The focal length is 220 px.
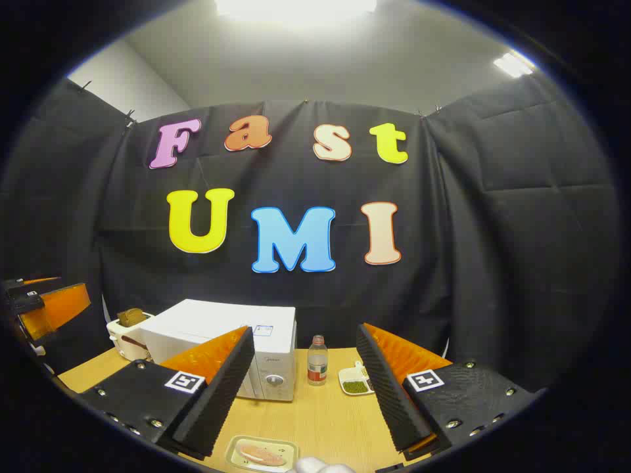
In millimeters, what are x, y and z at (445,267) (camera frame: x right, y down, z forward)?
(598, 154, 825)

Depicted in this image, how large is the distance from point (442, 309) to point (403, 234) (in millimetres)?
447

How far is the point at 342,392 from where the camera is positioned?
46.5 cm

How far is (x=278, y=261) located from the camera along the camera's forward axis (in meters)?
0.848

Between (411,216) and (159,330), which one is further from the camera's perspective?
(411,216)

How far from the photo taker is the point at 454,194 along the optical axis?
798mm

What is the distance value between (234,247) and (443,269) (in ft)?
3.067

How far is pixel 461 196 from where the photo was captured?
772 millimetres

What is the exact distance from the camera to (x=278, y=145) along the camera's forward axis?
0.887 metres

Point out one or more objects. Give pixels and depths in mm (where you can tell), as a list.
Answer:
- table (330,413)
- tray (284,446)
- shut microwave (275,355): 386 mm

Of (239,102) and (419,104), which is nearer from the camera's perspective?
(239,102)

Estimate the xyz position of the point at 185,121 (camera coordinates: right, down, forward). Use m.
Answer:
(-0.710, -0.734, 0.834)

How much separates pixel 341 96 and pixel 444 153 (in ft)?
4.596

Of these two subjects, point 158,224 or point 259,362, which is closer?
point 259,362

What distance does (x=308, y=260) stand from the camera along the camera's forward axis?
85.8 cm

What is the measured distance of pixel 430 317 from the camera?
0.814 m

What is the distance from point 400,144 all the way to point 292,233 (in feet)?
2.520

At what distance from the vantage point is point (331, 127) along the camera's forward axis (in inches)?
36.47
